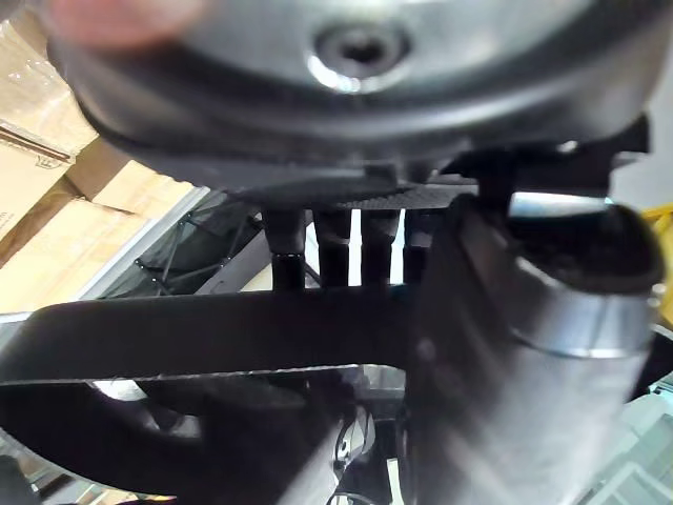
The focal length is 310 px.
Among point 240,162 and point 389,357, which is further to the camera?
point 389,357

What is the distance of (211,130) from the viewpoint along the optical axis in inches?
1.84

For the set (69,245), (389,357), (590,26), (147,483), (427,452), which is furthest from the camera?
(69,245)

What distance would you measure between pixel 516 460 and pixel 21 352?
13.9 centimetres

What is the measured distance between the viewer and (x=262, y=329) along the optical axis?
0.345 ft

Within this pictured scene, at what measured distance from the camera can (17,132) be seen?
0.981 ft

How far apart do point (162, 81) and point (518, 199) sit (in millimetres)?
53

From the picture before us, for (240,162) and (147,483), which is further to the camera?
(147,483)

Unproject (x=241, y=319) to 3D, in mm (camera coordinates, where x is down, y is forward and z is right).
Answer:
(17, 107, -37)

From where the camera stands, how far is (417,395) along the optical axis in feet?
0.229

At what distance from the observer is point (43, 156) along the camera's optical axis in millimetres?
337

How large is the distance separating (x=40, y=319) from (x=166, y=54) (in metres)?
0.116

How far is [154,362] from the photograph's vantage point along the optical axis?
0.321 ft

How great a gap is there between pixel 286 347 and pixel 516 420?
0.229ft

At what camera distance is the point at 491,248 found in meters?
0.048

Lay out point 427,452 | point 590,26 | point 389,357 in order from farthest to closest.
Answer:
point 389,357 → point 427,452 → point 590,26

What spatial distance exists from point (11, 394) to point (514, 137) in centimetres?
18.8

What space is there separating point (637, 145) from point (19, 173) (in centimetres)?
49.4

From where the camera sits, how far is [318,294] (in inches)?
4.52

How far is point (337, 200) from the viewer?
0.071 m

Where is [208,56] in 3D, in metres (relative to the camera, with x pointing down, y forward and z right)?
(-0.027, 0.040, -0.018)

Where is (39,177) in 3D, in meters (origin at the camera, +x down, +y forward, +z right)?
(-0.106, 0.351, -0.351)

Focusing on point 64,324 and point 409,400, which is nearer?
point 409,400
